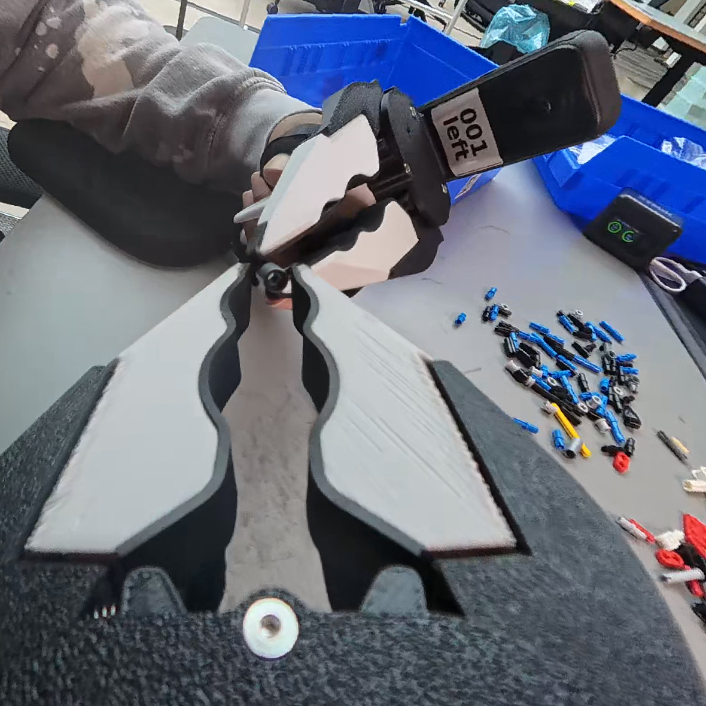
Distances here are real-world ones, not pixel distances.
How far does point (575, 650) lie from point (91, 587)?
0.056 meters

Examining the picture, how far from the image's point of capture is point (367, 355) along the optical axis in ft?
0.328

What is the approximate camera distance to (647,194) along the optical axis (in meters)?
0.621

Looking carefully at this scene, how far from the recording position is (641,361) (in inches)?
18.78

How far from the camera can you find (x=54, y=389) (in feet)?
0.723

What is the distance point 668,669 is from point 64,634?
6.5 centimetres

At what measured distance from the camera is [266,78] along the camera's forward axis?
12.23 inches

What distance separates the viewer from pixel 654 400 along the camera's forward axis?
0.444 metres

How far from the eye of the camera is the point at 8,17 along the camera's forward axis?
0.805 feet

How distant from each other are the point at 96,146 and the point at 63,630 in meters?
0.350

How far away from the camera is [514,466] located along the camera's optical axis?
8.2 centimetres

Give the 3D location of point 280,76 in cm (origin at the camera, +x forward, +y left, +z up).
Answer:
(44.4, 7.4, 27.2)

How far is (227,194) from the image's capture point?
346 mm

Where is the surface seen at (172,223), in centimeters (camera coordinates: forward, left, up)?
(30.2, 12.4, 8.9)

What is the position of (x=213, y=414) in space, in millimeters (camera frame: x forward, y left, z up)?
(82, 25, -10)

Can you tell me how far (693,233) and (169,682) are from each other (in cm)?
77.4

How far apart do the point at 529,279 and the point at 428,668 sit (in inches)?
18.78
